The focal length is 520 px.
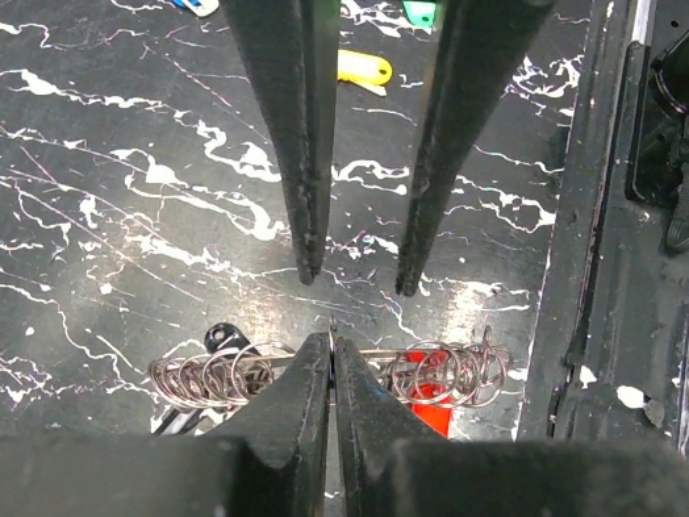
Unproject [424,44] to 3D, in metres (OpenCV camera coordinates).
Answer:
(0.057, -0.154, 0.377)

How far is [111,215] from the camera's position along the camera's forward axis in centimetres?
32.1

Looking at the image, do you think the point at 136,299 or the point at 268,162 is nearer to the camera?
the point at 136,299

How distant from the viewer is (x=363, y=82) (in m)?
0.36

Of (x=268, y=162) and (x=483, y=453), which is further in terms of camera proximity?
(x=268, y=162)

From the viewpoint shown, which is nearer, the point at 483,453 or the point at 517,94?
the point at 483,453

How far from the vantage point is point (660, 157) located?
1.166 feet

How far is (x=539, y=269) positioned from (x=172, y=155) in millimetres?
247

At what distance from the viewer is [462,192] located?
341 mm

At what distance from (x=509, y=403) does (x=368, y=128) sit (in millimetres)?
198

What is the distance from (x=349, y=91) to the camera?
361 millimetres

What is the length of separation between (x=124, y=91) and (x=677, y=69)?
1.223 ft

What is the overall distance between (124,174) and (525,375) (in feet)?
0.92

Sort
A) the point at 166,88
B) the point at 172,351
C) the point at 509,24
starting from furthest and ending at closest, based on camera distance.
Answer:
the point at 166,88
the point at 172,351
the point at 509,24

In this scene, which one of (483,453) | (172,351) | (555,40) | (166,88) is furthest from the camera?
(555,40)

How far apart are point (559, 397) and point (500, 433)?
4.6 cm

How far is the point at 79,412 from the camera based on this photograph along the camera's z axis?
0.28m

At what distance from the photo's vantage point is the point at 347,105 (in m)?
0.36

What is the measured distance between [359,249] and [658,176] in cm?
21.0

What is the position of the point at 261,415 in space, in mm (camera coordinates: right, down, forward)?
(-14, 26, 85)

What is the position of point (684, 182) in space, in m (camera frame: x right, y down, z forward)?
(0.226, -0.051, 0.344)

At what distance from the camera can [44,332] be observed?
0.29 meters

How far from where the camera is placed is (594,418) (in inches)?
11.92
